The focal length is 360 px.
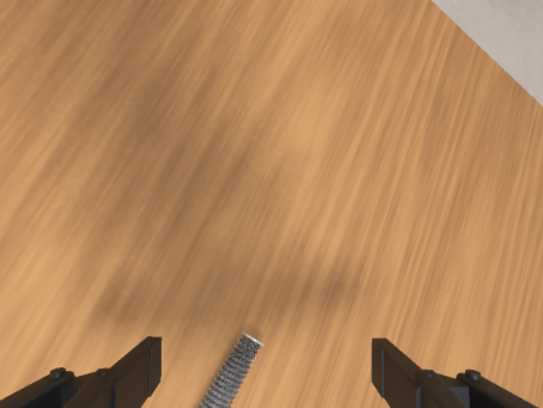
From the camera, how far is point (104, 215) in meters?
0.24

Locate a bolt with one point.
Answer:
(223,390)

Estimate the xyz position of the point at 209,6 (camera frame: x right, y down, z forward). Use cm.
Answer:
(-4.9, -15.7, 28.7)

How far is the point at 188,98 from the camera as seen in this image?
0.888ft

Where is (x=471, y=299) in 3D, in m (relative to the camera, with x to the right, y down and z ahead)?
(0.203, 0.097, 0.362)

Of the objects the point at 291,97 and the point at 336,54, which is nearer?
the point at 291,97

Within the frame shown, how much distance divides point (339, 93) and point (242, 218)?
149mm

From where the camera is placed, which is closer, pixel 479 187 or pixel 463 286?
pixel 463 286

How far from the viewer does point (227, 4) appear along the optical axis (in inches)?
11.56

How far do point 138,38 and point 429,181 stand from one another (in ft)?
0.95

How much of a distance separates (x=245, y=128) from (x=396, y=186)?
0.511ft

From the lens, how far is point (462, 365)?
0.35 meters

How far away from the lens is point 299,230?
0.964ft

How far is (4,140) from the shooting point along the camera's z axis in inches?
8.70

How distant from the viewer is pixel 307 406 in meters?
0.28

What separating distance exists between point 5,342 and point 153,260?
93 mm

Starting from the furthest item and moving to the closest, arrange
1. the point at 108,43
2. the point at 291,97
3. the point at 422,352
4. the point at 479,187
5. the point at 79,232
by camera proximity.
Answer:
1. the point at 479,187
2. the point at 422,352
3. the point at 291,97
4. the point at 108,43
5. the point at 79,232

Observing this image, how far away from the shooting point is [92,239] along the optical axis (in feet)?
0.77
